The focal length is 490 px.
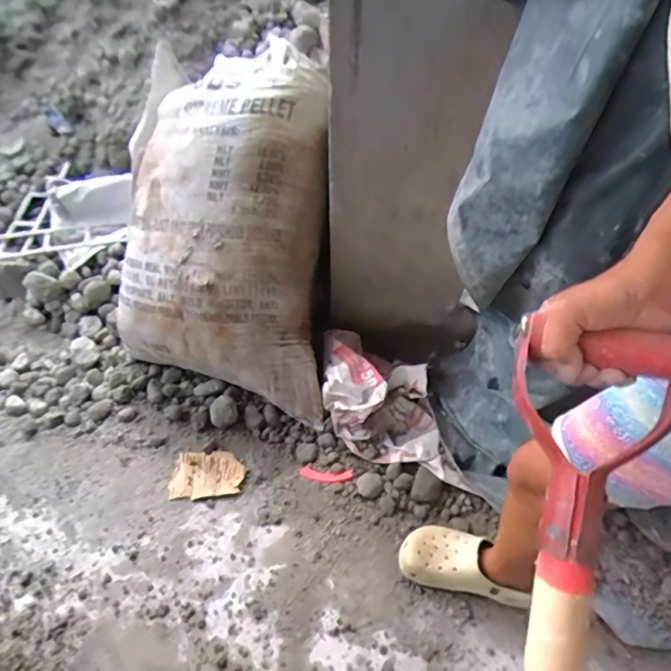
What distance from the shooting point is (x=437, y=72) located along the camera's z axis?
0.90 m

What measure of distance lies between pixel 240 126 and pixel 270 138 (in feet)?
0.23

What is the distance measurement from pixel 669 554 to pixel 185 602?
35.21 inches

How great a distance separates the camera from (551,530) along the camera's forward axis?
1.075ft

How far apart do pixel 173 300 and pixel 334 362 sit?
0.39 metres

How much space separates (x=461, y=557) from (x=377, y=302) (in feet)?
2.07

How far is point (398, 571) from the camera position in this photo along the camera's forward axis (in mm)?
926

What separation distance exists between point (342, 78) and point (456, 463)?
2.631ft

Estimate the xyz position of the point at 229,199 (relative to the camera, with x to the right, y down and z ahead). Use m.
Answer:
(-0.223, -0.289, 1.031)

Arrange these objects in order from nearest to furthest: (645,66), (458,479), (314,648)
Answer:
1. (645,66)
2. (314,648)
3. (458,479)

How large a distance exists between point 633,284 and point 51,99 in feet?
6.34

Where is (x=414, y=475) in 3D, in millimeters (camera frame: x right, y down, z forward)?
(169, 300, 1041)

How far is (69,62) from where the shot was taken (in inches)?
75.60

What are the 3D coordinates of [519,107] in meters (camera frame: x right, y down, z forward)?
(0.239, -0.295, 0.631)

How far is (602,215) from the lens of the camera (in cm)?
62.6

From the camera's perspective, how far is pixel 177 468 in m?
1.10

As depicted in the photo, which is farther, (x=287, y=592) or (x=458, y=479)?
(x=458, y=479)

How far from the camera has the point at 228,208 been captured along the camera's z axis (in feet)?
3.38

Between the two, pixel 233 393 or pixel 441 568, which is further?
pixel 233 393

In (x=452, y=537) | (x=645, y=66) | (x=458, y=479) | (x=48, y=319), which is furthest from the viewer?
(x=48, y=319)

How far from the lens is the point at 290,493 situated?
1.04m

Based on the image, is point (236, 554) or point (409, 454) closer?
point (236, 554)

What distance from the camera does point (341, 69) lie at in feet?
2.93
